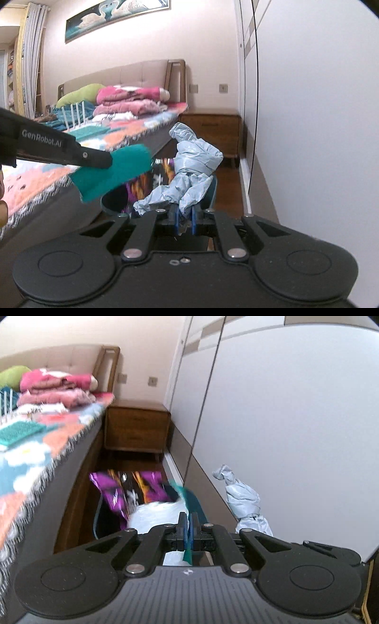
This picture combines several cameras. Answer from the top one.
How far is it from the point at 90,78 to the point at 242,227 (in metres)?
2.132

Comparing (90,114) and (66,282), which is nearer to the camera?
(66,282)

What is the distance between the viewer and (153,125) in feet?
3.149

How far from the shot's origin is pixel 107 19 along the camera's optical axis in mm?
1387

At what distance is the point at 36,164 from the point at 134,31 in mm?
1706

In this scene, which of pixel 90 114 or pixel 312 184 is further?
pixel 90 114

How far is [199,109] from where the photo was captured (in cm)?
164.7

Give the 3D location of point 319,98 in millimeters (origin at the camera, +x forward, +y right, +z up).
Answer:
(200, 209, 93)

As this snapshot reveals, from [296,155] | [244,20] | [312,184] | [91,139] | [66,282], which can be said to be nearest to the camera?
[66,282]

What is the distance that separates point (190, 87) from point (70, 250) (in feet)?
5.592

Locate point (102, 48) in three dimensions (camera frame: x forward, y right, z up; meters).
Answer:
(1.556, -0.935, 1.251)

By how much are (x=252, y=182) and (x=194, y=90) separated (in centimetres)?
109.5

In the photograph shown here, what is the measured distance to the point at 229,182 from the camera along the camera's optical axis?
123.8 cm

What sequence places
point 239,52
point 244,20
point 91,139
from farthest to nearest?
point 239,52, point 244,20, point 91,139

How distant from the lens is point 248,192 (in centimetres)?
93.2

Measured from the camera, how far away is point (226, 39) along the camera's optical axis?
1347 millimetres

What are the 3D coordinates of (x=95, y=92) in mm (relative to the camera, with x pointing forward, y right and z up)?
(1456, -860, 639)

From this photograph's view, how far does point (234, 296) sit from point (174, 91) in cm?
166.7

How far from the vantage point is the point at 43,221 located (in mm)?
301

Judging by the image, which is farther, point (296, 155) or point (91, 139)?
point (91, 139)

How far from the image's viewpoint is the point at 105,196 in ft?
1.152

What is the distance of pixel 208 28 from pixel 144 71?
0.763 meters

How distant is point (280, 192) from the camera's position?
0.393m
